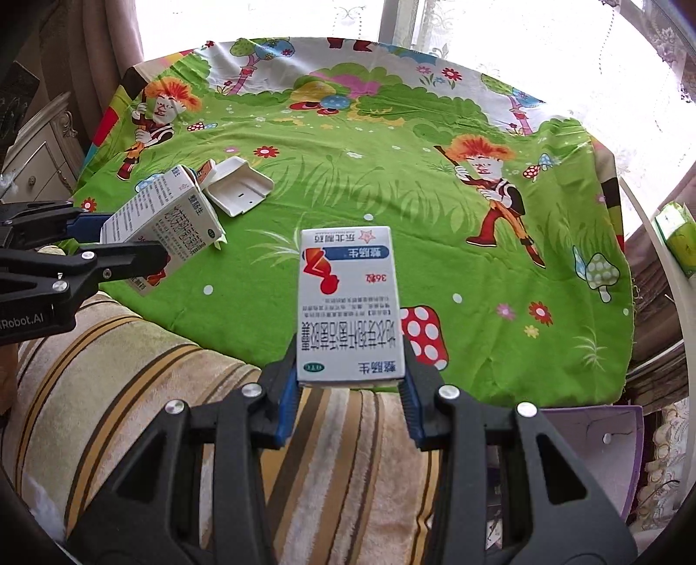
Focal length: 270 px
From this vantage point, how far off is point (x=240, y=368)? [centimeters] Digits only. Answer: 15.3
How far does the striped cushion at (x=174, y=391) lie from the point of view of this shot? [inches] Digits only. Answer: 4.3
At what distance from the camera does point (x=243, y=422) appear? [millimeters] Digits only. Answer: 62
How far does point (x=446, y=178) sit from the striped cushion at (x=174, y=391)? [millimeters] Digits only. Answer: 380
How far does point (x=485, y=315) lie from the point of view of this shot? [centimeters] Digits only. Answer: 22.5
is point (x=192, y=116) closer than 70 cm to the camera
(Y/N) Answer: Y
